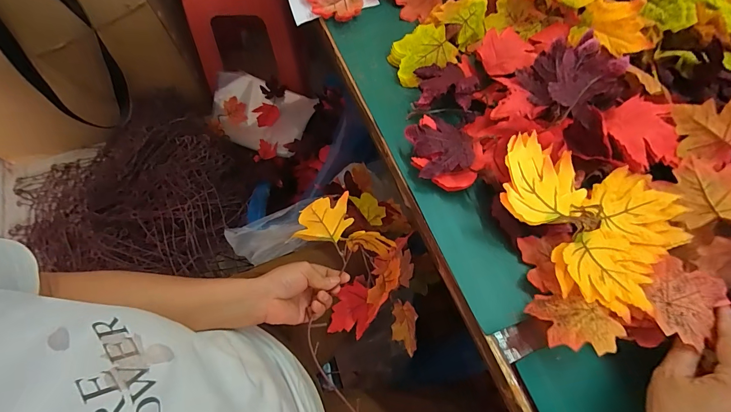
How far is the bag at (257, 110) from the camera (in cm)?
115.6
